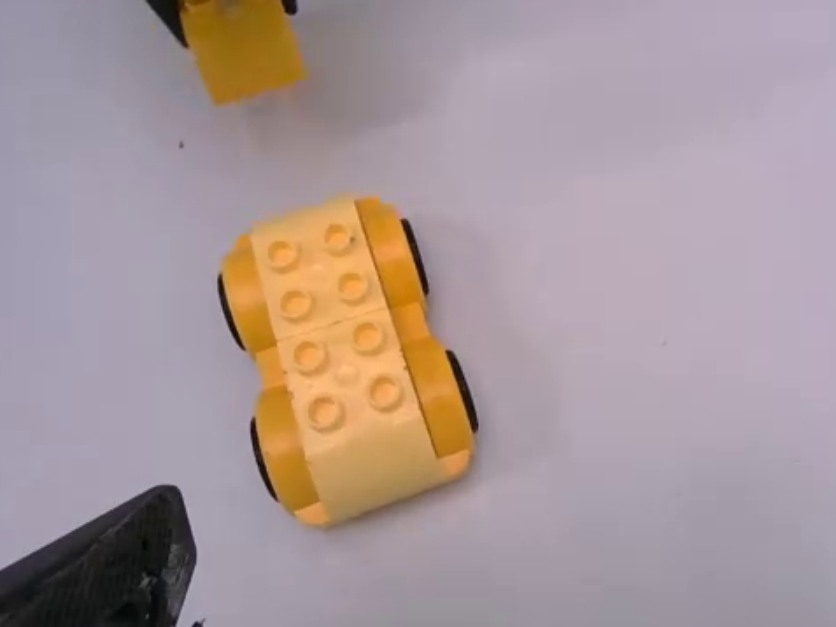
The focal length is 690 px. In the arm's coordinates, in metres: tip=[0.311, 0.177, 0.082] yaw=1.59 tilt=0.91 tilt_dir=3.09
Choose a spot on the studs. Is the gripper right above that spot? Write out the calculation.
Studs: pixel (367, 338)
Going straight down, the gripper lands at: (495, 566)
Error right in the picture ≈ -0.038 m
Error up in the picture ≈ 0.056 m
Picture right, in the arm's axes = (cos(yaw), sin(yaw)) = (cos(1.59), sin(1.59)) = (-0.019, 1.000)
Picture up, in the arm's axes = (-sin(yaw), cos(yaw)) = (-1.000, -0.019)
Move = error right × picture right + error up × picture up = -0.038 × (-0.019, 1.000) + 0.056 × (-1.000, -0.019) = (-0.055, -0.039) m
Goal = tip + move = (0.311, 0.177) + (-0.055, -0.039) = (0.256, 0.138) m
Length of the move = √((-0.055)² + (-0.039)²) = 0.067 m
Lined up (within 0.02 m)? 0.067 ≥ 0.02, so no
